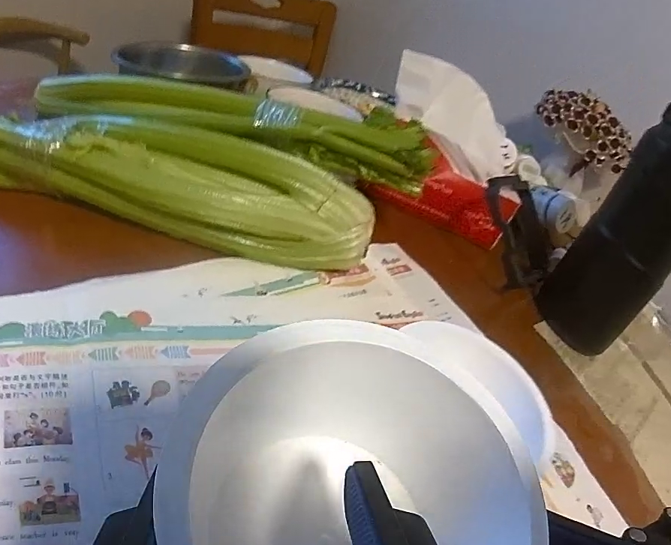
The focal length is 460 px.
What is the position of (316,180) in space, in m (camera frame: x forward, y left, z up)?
(0.324, 0.012, 0.065)

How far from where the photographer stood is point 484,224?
485 millimetres

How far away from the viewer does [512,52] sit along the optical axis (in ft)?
2.80

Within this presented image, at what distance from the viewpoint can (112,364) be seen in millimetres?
219

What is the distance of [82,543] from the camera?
0.14 meters

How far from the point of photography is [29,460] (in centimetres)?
16.1

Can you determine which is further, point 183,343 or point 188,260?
point 188,260

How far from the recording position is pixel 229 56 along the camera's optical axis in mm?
547

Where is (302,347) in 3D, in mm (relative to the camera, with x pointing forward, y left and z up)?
(124, 9, -20)

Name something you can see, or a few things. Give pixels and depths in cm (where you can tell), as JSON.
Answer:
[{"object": "black flask", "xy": [640, 231], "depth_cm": 36.0}, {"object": "red tissue box", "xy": [437, 193], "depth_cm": 47.2}, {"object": "large white foam bowl", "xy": [332, 501]}, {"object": "steel pot", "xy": [182, 62], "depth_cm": 52.0}]

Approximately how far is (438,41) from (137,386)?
1.04m

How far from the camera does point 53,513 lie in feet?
0.49

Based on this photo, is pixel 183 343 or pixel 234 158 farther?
pixel 234 158

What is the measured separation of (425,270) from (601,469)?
0.23 m

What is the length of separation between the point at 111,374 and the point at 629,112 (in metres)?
0.90

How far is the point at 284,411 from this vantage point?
0.13m

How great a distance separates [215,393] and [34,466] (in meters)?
0.13
